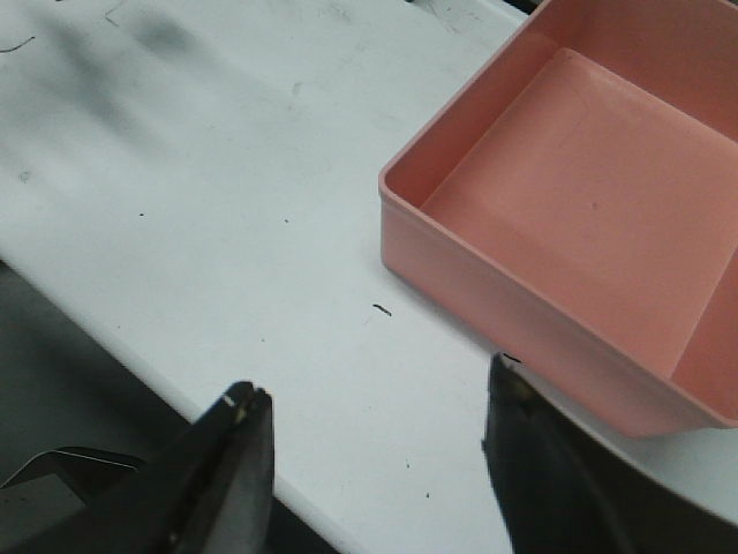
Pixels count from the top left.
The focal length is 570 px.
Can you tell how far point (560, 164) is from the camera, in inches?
18.8 inches.
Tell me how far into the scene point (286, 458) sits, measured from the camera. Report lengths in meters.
0.359 meters.
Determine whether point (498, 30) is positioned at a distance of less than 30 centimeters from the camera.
No.
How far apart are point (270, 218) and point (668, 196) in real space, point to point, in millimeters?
327 millimeters.
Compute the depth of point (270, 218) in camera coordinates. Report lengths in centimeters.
43.6 centimeters.
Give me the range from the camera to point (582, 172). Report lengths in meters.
0.476 meters.
